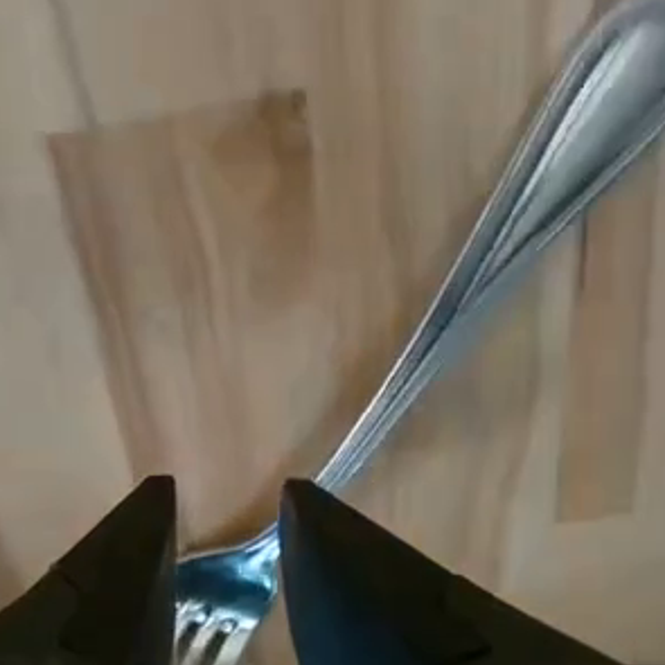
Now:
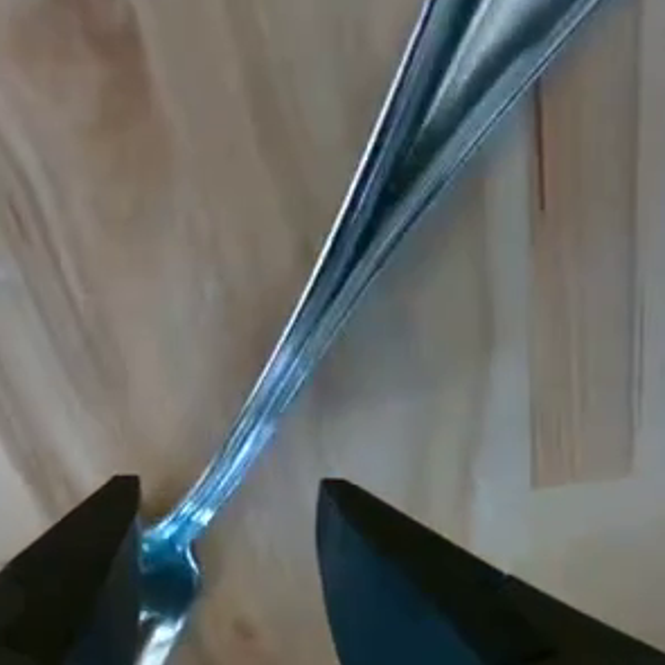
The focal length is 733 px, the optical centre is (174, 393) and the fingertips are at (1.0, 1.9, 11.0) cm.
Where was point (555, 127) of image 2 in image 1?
[595, 246]
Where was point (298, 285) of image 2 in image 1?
[399, 343]
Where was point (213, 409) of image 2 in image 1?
[315, 442]
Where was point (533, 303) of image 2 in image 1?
[569, 373]
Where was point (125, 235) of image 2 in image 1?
[270, 295]
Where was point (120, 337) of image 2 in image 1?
[249, 375]
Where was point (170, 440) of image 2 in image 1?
[274, 466]
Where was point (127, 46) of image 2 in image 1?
[300, 156]
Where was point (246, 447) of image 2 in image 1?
[337, 477]
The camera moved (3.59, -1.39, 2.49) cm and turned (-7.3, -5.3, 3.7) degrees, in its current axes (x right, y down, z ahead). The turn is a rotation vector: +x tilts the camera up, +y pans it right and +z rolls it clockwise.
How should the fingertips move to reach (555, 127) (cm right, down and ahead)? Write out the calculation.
In image 1: (595, 246)
Lens distortion: small
Without the rotation = (595, 246) rotated by (7.3, 5.3, -3.7) degrees = (695, 101)
Shift in x = 695 − 555 = 140 px
Pixels from centre = 695 − 174 = 521 px
Depth = (focal length × move right − pixels from centre × move ahead) / shift = (733 × 3.59 − 521 × 2.49) / 140 = (2631.47 − 1297.29) / 140 = 1334.18 / 140 = 9.5 cm
Right of the camera = (x − centre x) × depth / focal length = (555 − 174) × 9.5 / 733 = 4.9 cm
Down from the camera = (y − centre y) × depth / focal length = (127 − 393) × 9.5 / 733 = -3.4 cm
From the fingertips = (right, down, depth) − fingertips = (4.9, -3.4, 9.5) − (1.0, 1.9, 11.0) = (3.9, -5.3, -1.5) cm
Would the fingertips close on that exact spot? no
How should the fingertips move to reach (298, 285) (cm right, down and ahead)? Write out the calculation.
In image 1: (399, 343)
Lens distortion: small
Without the rotation = (399, 343) rotated by (7.3, 5.3, -3.7) degrees = (474, 227)
Shift in x = 474 − 298 = 176 px
Pixels from centre = 474 − 174 = 300 px
Depth = (focal length × move right − pixels from centre × move ahead) / shift = (733 × 3.59 − 300 × 2.49) / 176 = (2631.47 − 747) / 176 = 1884.47 / 176 = 10.7 cm
Right of the camera = (x − centre x) × depth / focal length = (298 − 174) × 10.7 / 733 = 1.8 cm
Down from the camera = (y − centre y) × depth / focal length = (285 − 393) × 10.7 / 733 = -1.6 cm
From the fingertips = (right, down, depth) − fingertips = (1.8, -1.6, 10.7) − (1.0, 1.9, 11.0) = (0.8, -3.5, -0.3) cm
Would the fingertips close on that exact spot? no
